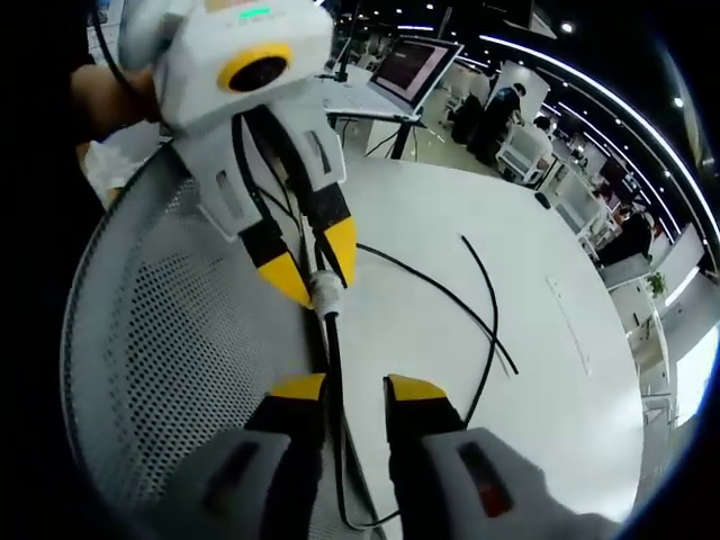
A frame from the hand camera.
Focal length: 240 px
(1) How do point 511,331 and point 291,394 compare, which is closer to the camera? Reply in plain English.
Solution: Point 291,394 sits closer.
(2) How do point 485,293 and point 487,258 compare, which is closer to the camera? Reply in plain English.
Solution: Point 485,293 sits closer.
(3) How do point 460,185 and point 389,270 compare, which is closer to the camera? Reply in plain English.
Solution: Point 389,270 sits closer.
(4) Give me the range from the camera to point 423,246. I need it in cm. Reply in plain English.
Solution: 42.4 cm or so.
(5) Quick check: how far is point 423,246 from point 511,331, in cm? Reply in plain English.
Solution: Looks like 22.9 cm.
